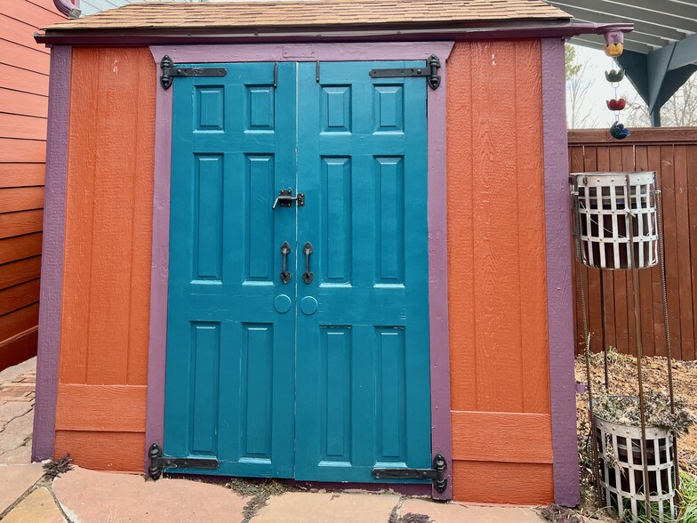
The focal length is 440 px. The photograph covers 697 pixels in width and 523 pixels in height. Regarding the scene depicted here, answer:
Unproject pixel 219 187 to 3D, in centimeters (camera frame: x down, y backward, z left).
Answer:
(-43, -256, 76)

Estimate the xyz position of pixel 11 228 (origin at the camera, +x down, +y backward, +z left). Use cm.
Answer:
(-32, -425, 327)

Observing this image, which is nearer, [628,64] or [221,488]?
[221,488]

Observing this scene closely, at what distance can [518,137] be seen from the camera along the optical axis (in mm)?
2473

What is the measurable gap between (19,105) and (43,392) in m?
3.27

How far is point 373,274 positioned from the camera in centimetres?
249

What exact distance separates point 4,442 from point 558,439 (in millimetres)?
3300

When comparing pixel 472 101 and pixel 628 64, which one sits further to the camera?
pixel 628 64

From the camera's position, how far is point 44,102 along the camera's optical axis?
470cm

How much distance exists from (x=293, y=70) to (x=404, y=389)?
1928 millimetres

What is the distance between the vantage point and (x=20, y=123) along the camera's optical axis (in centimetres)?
438

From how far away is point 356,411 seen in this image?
2.45 m

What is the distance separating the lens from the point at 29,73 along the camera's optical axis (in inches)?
176

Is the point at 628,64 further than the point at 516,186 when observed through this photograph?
Yes

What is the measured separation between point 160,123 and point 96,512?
210 cm

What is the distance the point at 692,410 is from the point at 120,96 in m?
4.71

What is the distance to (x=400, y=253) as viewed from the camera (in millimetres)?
2498

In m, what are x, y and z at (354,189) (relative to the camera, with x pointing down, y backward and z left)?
(-0.41, -2.51, -0.03)

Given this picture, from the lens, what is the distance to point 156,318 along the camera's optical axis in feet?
8.30

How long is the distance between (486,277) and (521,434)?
87 centimetres

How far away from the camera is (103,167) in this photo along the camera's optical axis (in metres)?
2.60
